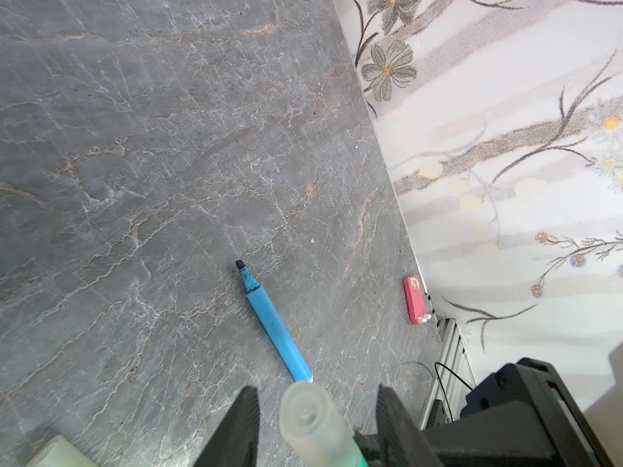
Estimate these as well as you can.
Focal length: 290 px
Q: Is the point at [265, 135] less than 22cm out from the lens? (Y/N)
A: N.
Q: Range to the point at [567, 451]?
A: Roughly 10.8cm.
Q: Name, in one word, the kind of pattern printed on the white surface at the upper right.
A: Floral
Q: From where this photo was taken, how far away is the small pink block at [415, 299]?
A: Roughly 48.7cm.
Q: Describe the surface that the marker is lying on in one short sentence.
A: It is a grey, marble-like surface with pale and brownish veins.
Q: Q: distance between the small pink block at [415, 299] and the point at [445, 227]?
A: Roughly 19.5cm.
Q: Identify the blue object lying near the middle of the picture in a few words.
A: A blue marker with a dark tip
